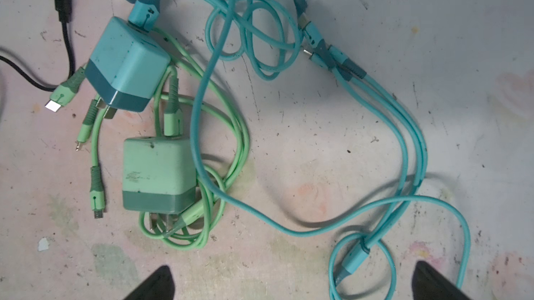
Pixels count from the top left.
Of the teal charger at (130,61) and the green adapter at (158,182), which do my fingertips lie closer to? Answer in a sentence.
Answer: Of the green adapter at (158,182) and the teal charger at (130,61), the fingertips are closer to the green adapter.
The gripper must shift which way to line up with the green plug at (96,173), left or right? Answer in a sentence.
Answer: With the gripper as reference, the green plug at (96,173) sits to the left.
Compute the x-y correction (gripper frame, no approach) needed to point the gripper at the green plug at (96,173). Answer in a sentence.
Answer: The alignment correction needed for the green plug at (96,173) in the gripper frame is 15.1 centimeters left and 2.1 centimeters down.
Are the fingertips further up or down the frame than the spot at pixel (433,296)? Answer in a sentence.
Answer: In the frame, the fingertips appear further up.
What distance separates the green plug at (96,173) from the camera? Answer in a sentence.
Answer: From the look of it, the green plug at (96,173) is 19.0 centimeters from the camera.
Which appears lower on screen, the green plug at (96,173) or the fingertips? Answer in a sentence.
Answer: The fingertips are lower in the shot.
